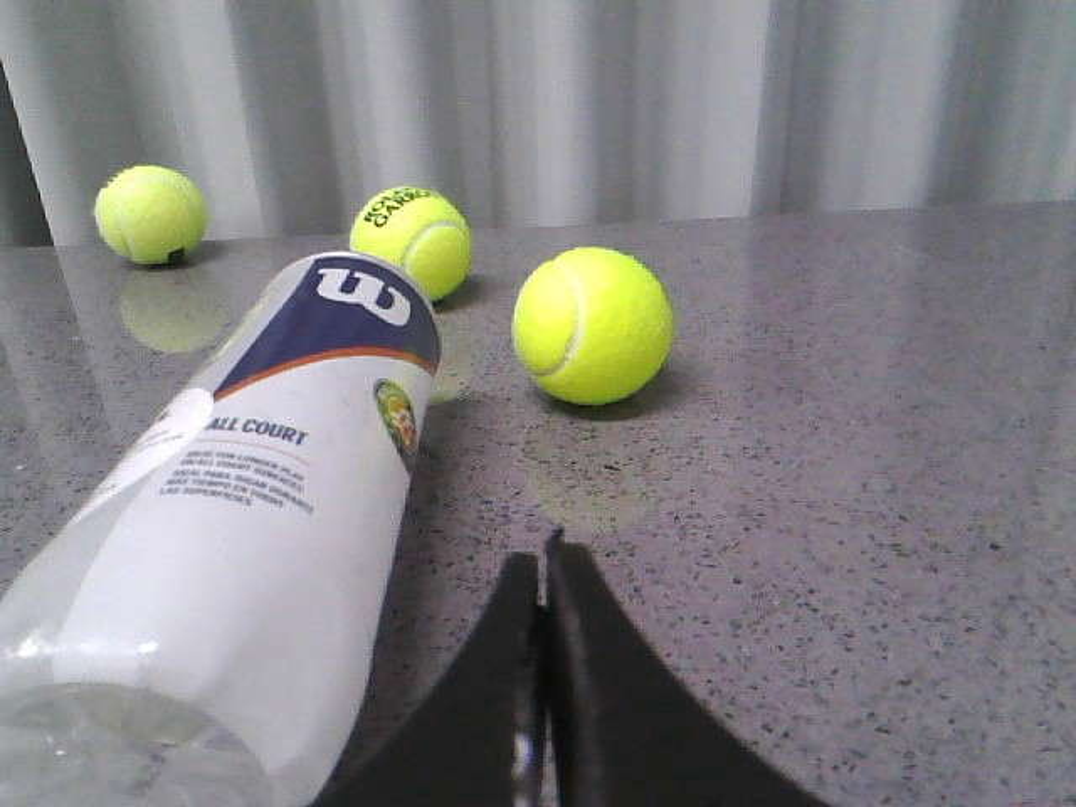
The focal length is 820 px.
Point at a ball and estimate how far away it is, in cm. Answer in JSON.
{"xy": [592, 328], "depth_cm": 31.4}
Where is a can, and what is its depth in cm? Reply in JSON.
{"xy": [254, 523], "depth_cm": 16.8}
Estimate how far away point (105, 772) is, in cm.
14.4
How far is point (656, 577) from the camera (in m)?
0.24
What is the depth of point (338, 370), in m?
0.23
